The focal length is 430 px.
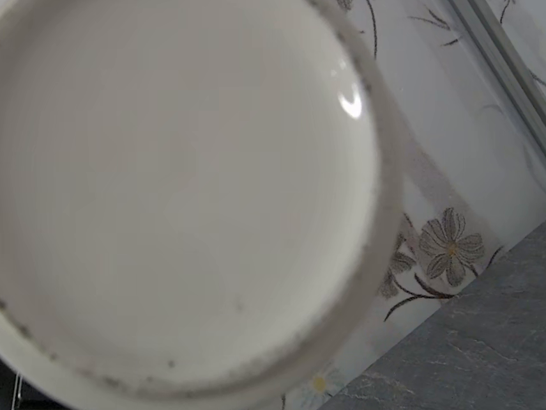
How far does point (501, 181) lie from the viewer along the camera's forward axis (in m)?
0.78

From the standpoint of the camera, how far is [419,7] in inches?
28.21

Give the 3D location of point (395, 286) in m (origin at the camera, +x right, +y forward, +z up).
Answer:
(0.180, 0.744, -0.119)

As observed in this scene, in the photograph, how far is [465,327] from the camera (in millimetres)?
651

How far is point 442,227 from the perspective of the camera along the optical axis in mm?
758

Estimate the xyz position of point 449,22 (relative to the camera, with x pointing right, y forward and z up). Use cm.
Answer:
(25.6, 73.0, 26.1)

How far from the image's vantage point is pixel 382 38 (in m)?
0.71

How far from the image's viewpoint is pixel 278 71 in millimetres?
61

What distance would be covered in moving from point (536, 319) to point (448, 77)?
0.34m

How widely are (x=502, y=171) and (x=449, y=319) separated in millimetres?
247

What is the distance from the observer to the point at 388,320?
74.3cm

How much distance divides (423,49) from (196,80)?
734mm

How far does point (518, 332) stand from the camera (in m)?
0.60

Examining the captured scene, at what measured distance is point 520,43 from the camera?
71.8 cm

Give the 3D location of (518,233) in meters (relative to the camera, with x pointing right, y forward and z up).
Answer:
(0.370, 0.790, -0.041)
